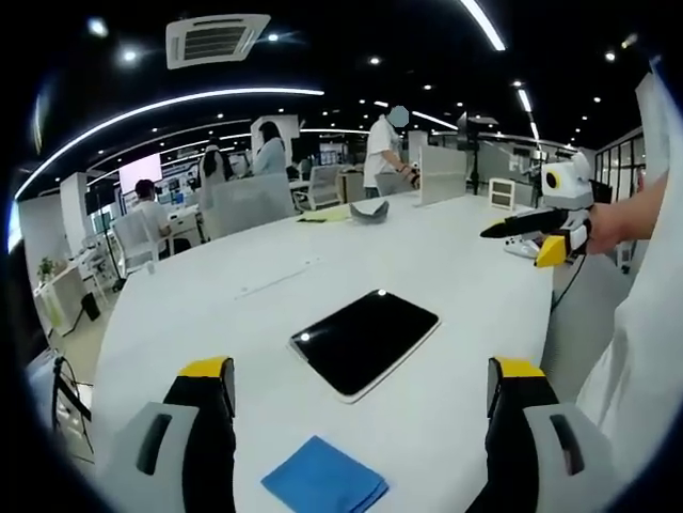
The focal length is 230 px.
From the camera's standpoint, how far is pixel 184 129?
3.555 m

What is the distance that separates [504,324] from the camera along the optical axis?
1.140ft

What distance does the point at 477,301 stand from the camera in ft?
1.381

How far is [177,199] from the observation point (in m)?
4.243

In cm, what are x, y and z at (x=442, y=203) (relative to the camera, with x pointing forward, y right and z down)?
(134.1, 56.4, -37.2)

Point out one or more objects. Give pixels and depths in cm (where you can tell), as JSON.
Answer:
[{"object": "white table", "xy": [448, 278], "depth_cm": 51.7}, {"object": "mirror", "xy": [366, 340]}]

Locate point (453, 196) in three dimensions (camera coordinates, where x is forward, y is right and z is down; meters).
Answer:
(1.499, 0.723, -0.480)

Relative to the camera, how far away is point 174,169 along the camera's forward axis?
4376mm

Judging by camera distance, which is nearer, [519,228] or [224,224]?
[519,228]

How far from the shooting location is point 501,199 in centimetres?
123.5

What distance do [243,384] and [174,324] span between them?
0.904 ft

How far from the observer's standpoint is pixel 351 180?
450.5 centimetres

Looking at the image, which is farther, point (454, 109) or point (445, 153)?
point (454, 109)

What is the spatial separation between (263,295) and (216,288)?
0.542ft

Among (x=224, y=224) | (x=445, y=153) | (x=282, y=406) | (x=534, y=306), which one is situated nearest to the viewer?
(x=282, y=406)

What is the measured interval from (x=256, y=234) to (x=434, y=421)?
0.961m

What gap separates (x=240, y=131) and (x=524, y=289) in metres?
7.002

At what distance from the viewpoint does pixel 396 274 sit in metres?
0.551
